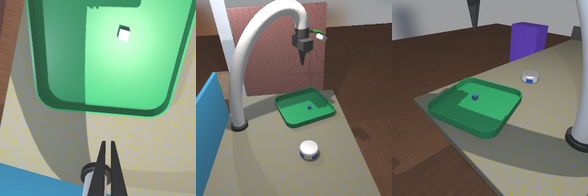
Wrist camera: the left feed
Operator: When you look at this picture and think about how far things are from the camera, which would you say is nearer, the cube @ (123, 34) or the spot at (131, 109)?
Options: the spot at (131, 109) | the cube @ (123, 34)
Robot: the cube @ (123, 34)
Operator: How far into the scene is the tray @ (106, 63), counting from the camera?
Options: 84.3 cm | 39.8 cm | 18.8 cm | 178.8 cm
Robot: 39.8 cm
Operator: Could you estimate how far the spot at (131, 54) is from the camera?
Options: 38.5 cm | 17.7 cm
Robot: 38.5 cm
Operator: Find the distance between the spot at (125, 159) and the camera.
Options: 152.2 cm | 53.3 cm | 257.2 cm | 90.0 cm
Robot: 53.3 cm
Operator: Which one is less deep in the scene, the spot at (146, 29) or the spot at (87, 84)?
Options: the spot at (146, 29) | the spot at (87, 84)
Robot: the spot at (146, 29)
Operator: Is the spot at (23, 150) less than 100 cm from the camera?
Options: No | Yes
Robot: Yes
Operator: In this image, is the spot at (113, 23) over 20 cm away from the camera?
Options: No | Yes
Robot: Yes
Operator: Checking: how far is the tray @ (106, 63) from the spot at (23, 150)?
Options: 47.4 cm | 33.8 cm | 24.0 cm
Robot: 33.8 cm
